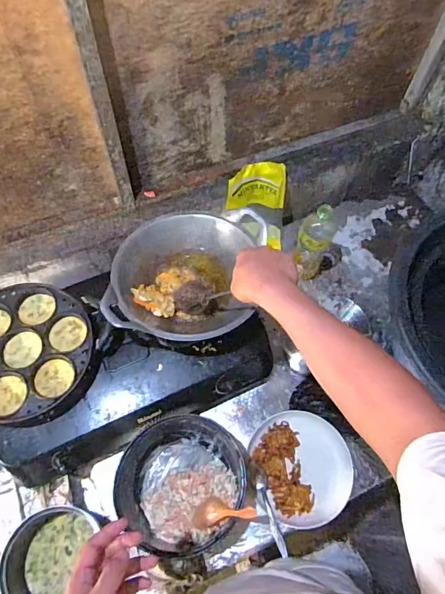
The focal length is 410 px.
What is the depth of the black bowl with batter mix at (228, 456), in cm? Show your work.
Endpoints: (183, 413), (183, 556)
Physical span ≈ 28.4 cm
Span in the image = 556 - 413 = 143 px
Depth = focal length · physical span / span in the image = 410 · 28.4 / 143 = 81.4 cm
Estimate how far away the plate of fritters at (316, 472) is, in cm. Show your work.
Endpoints: (280, 412), (329, 522)
Physical span ≈ 25.5 cm
Span in the image = √((329 - 280)² + (522 - 412)²) = 120 px
Depth = focal length · physical span / span in the image = 410 · 25.5 / 120 = 87.1 cm
